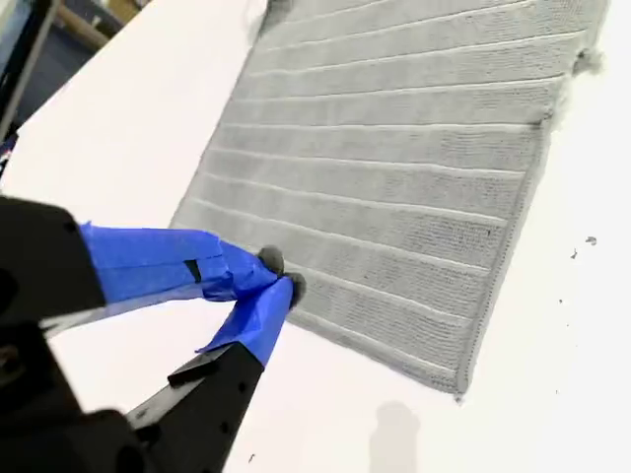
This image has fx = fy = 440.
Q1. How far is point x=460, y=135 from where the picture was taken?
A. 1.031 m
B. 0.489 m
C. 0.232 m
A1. C.

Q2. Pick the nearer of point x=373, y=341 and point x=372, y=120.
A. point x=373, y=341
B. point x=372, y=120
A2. A.

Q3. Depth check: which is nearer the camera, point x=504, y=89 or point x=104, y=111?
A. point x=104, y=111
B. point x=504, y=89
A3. B.

